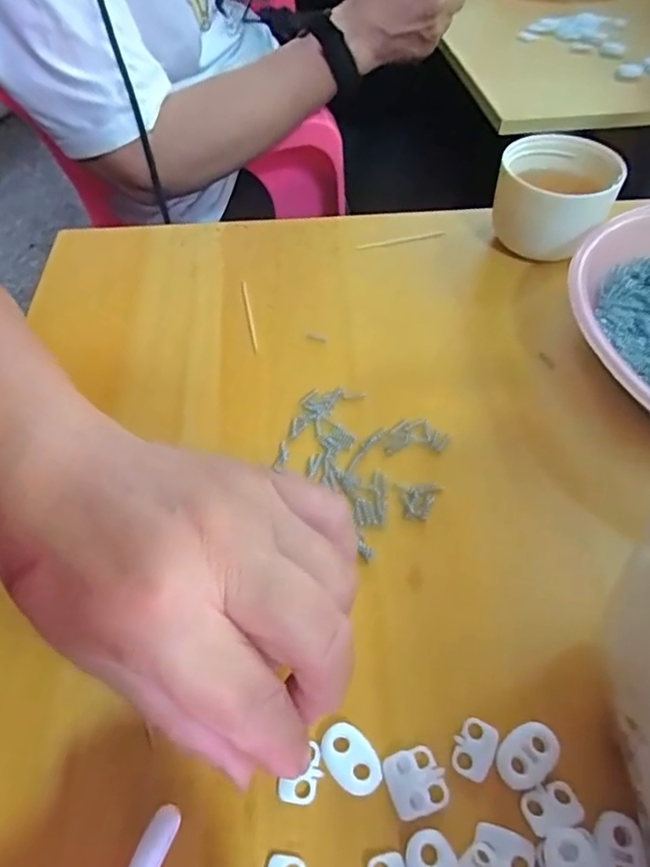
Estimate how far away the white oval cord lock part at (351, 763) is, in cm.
19.1
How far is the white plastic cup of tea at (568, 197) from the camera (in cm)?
34.9
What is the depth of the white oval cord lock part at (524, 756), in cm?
19.0
